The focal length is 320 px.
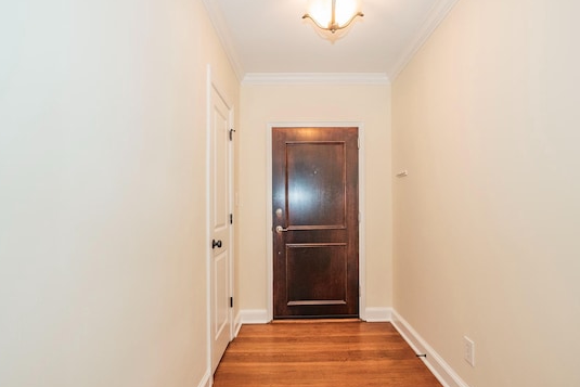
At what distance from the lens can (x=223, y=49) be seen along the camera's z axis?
8.32 feet

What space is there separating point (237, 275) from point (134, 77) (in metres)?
2.31

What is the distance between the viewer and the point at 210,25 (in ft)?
7.13

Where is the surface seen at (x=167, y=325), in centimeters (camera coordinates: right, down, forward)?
(-54, 58, 138)

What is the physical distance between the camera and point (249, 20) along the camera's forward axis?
91.9 inches

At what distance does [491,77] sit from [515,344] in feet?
4.14

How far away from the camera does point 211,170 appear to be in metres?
2.12

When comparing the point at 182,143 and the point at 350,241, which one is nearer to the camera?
the point at 182,143

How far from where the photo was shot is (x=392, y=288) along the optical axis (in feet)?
10.4

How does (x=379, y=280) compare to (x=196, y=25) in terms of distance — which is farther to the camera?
(x=379, y=280)

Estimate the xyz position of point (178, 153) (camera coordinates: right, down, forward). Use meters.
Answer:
(-0.54, -0.19, 1.56)

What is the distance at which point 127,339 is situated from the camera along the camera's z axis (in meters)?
1.06

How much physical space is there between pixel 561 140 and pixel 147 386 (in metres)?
1.79

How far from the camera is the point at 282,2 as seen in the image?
2.14 m

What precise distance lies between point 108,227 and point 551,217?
5.12ft

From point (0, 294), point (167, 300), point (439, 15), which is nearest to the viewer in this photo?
point (0, 294)

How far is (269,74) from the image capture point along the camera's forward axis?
3254 millimetres

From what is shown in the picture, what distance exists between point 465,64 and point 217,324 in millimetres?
2284

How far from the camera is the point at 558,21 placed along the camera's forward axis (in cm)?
118

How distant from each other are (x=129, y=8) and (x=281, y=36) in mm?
1606

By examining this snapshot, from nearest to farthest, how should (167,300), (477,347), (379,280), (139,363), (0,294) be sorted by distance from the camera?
(0,294)
(139,363)
(167,300)
(477,347)
(379,280)

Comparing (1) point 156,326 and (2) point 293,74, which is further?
(2) point 293,74

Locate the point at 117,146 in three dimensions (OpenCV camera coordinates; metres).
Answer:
(-0.55, -0.15, 1.03)
